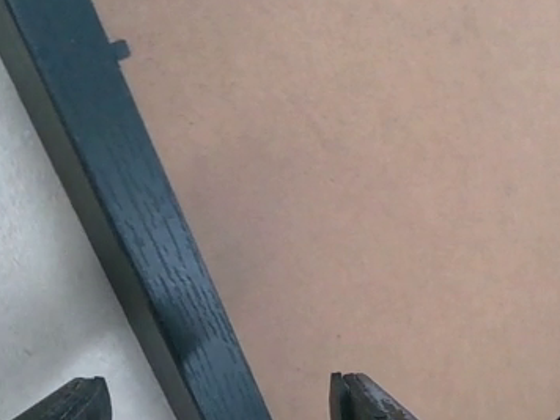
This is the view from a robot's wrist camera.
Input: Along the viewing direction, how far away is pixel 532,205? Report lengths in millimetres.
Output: The depth is 274 mm.
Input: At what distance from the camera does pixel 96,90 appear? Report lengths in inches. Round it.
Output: Roughly 6 in from the viewpoint.
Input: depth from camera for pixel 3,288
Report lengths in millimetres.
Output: It's 169 mm away.
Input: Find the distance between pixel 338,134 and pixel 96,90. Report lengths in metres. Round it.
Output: Straight line: 0.08 m.
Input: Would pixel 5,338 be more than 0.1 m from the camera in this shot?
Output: yes
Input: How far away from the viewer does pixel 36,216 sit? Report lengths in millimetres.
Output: Somewhere near 174 mm.
